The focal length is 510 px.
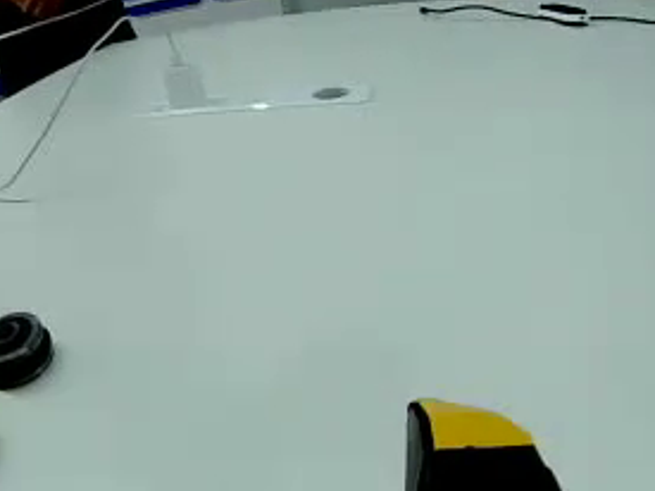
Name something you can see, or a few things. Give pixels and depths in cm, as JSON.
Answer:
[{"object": "wheel", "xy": [15, 346], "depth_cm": 21.5}]

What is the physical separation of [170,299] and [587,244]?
0.239m

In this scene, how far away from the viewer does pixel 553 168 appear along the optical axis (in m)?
0.336

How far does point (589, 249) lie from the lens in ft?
0.855

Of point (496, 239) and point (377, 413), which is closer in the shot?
point (377, 413)

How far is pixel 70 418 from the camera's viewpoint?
0.663ft

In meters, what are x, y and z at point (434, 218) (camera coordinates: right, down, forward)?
(0.067, -0.015, 0.310)

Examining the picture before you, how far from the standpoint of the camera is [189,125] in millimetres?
513

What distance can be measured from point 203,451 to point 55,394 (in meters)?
0.086

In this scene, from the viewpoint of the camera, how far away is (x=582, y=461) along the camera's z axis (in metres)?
0.162

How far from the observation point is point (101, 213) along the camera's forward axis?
36.7 centimetres

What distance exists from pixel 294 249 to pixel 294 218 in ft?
0.117

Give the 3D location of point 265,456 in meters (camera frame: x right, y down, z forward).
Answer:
(-0.020, 0.083, 0.185)

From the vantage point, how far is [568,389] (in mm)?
190

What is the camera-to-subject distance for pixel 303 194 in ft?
1.160

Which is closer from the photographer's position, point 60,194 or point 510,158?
point 510,158

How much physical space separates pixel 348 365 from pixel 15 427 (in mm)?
158
